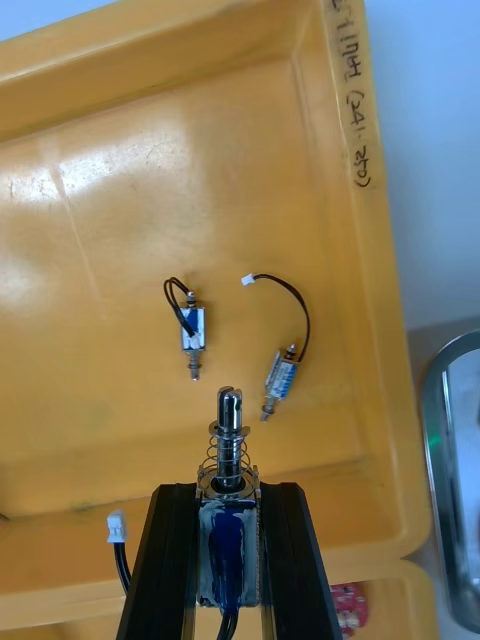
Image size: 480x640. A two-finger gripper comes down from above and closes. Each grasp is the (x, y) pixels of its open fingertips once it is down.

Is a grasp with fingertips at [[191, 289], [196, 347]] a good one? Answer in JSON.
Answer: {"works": false, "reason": "slips"}

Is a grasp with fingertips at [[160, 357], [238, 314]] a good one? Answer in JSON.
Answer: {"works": true}

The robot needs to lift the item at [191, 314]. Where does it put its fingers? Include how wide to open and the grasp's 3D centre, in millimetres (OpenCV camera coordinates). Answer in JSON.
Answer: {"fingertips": [[165, 334], [225, 319]], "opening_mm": 41, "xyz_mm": [-23, 11, 256]}

